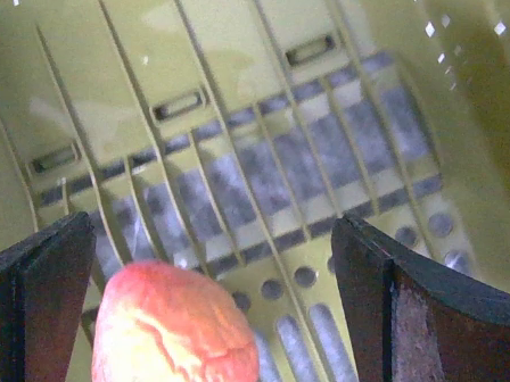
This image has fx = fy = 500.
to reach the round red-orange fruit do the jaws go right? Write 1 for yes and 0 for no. 0
